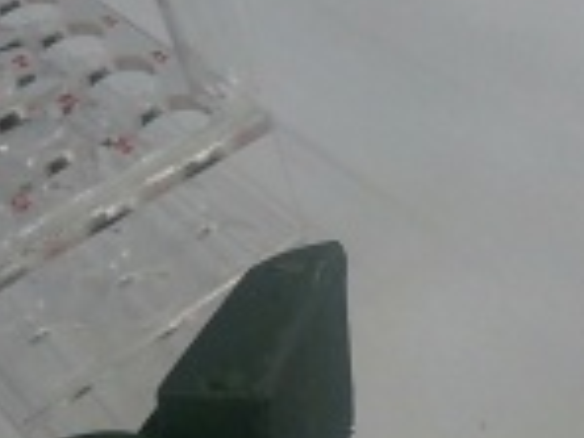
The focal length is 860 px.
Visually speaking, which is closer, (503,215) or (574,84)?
(503,215)

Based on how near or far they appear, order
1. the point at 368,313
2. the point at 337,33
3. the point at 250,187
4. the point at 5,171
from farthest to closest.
the point at 337,33 > the point at 250,187 > the point at 368,313 > the point at 5,171

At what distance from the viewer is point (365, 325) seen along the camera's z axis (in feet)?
0.794

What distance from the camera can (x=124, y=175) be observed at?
0.636 ft

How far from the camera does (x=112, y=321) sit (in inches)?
8.73

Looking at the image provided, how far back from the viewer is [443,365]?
22.6cm

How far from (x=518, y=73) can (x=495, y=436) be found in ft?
0.506

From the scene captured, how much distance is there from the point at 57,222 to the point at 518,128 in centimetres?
16.3

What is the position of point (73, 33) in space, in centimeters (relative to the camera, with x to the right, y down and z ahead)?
(-5.2, -4.6, 24.1)

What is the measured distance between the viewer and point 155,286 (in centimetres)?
22.7

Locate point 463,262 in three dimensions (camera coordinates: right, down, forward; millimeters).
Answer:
(51, 12, 251)

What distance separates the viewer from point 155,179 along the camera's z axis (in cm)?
19.2

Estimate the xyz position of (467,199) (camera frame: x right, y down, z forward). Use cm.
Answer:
(5.5, -0.7, 27.0)

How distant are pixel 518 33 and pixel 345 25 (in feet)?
0.227

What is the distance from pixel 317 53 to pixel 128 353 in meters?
0.168

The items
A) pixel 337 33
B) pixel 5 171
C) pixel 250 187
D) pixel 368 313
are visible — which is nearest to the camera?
pixel 5 171

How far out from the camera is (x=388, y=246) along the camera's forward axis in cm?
26.2

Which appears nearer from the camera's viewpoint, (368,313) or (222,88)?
(222,88)

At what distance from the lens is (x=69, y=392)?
21.0 cm

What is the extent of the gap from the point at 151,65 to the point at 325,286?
13.7 centimetres

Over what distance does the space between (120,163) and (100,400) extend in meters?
0.071

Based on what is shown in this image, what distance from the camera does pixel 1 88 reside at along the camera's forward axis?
230 millimetres

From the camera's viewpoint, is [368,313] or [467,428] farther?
[368,313]
